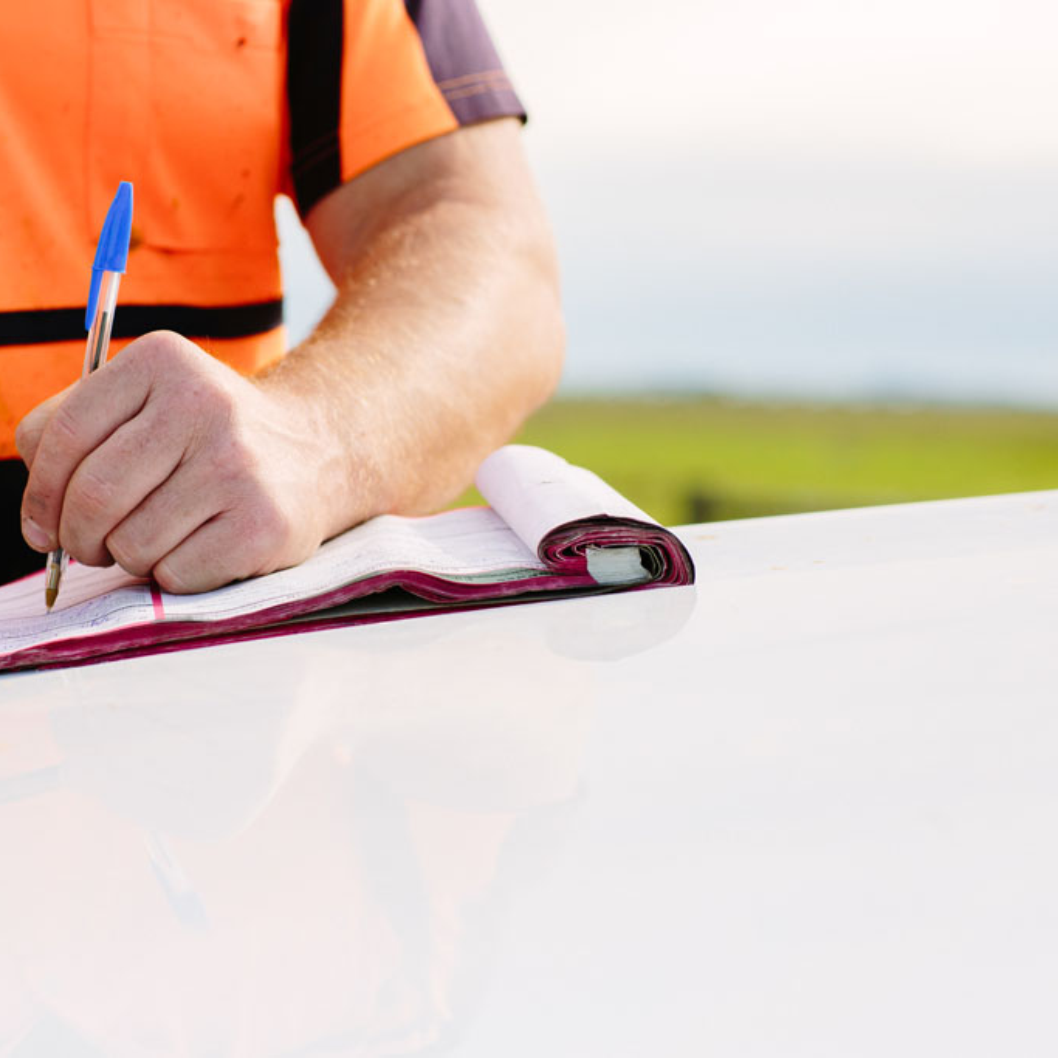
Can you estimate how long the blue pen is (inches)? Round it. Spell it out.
Six inches
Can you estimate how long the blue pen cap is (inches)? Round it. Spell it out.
Two inches
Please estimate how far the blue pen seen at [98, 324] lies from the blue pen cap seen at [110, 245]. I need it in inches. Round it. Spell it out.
One inch
